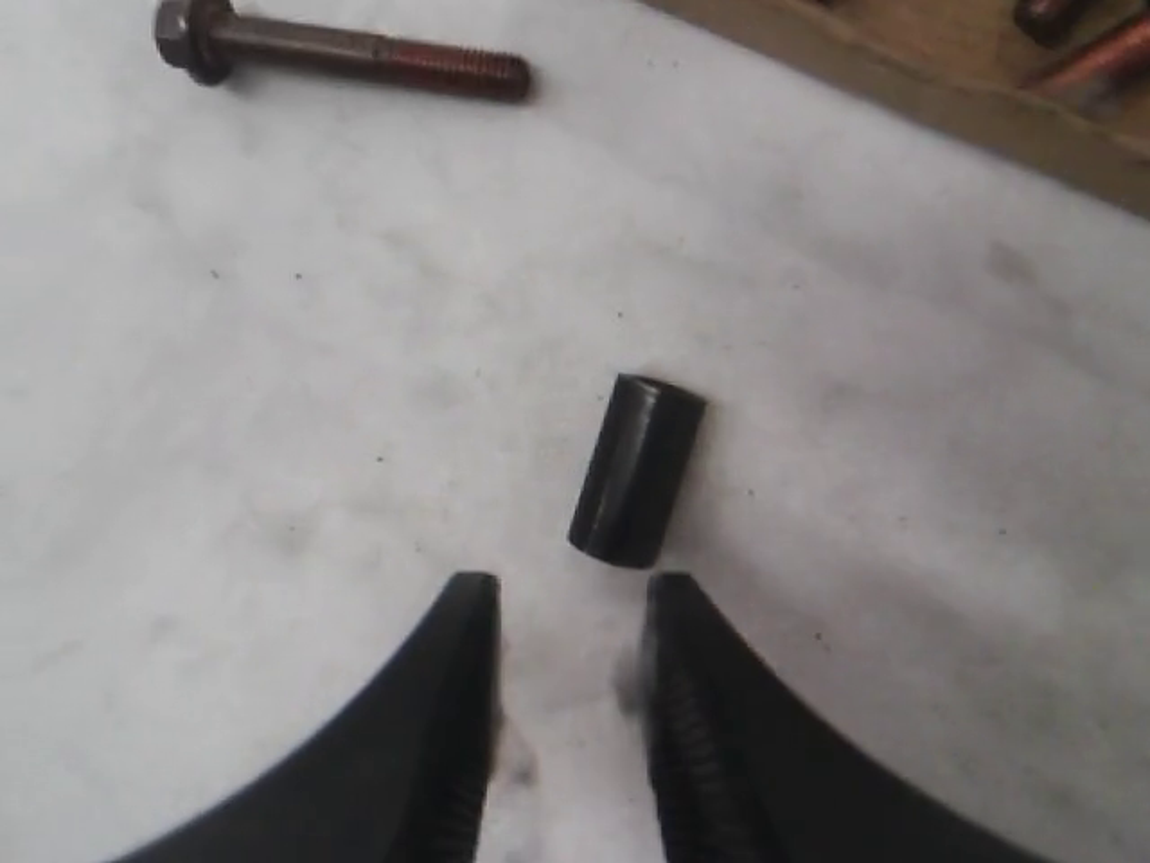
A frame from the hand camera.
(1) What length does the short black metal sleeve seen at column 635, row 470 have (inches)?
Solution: 1.4 in
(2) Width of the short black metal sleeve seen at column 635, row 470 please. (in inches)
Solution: 0.7 in
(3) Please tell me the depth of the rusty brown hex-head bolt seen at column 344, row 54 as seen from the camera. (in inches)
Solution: 6.9 in
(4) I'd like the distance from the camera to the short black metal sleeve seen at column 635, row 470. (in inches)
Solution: 6.4 in
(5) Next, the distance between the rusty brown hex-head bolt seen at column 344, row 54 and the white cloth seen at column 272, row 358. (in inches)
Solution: 2.5 in
